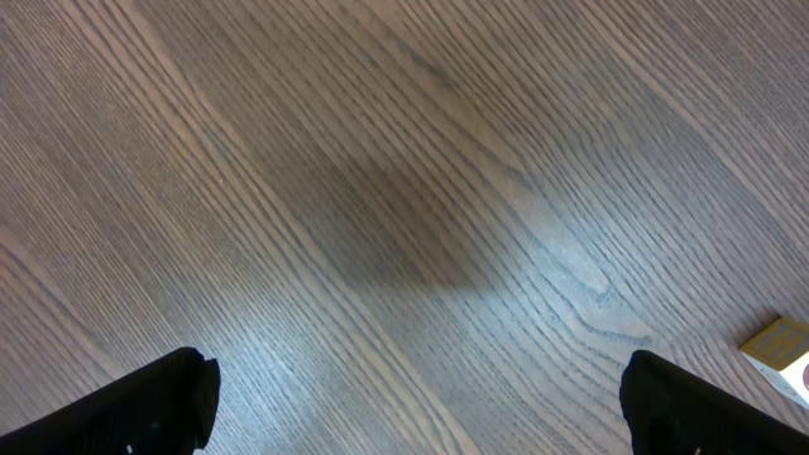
Tell me whether the wooden cube is left or right of the end effector.
Right, I think.
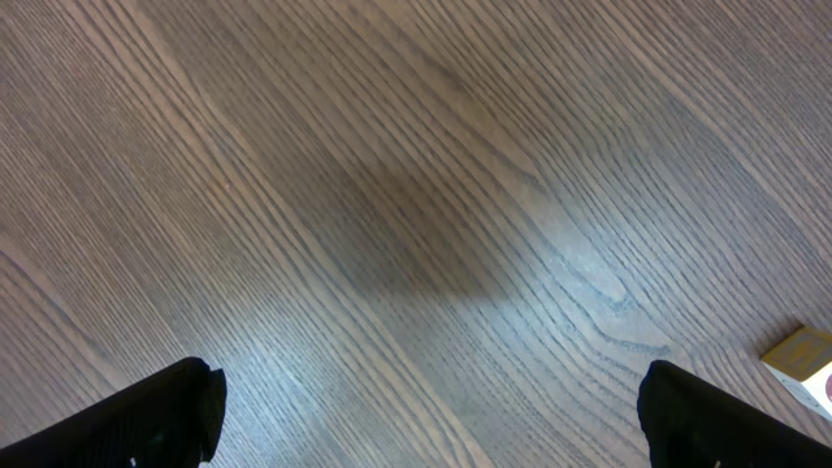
Tell me whether the wooden cube is left or right of the end effector.
Right, I think.
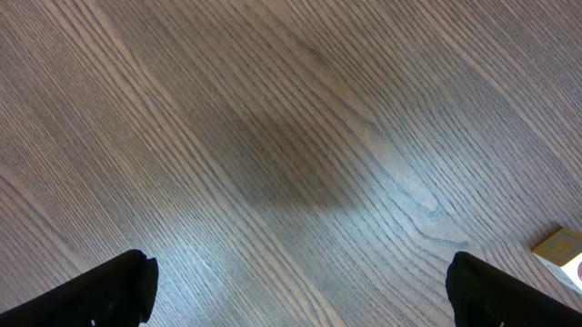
Tell me whether the wooden cube is left or right of the end effector.
Right, I think.
